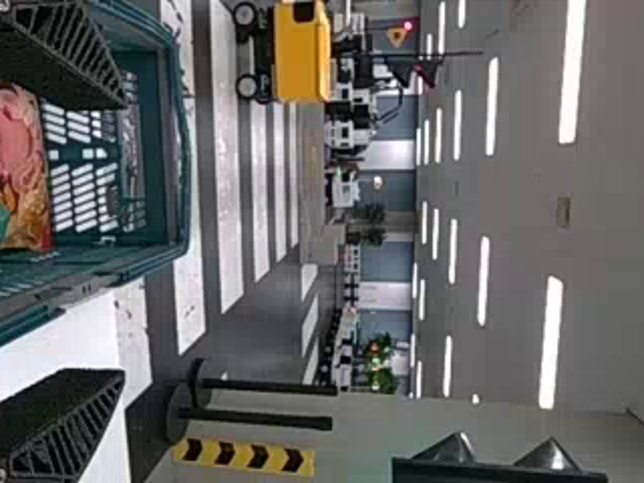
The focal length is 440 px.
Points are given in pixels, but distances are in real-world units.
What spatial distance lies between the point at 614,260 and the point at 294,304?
3.990 metres

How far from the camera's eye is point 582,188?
349.9 cm

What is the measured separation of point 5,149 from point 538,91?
4993 millimetres

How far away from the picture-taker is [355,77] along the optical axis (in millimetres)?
9376

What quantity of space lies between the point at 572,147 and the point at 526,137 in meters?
1.128

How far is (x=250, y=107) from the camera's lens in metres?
3.803

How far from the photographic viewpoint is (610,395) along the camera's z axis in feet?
9.959

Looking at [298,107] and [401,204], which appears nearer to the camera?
[298,107]

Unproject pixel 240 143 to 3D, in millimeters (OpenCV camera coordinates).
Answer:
(-675, -805, 3553)

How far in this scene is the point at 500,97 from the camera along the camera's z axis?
5.705 meters

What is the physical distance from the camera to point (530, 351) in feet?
14.714

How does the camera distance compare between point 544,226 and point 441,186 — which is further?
point 441,186

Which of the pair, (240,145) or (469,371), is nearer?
(240,145)

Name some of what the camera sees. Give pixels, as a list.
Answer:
- crate [176,151]

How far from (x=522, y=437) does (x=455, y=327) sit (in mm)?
5563

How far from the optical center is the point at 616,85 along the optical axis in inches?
120.63

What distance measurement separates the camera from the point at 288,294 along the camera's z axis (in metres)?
5.708

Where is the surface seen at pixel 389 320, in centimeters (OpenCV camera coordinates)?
(217.8, 260.9, 1453.0)
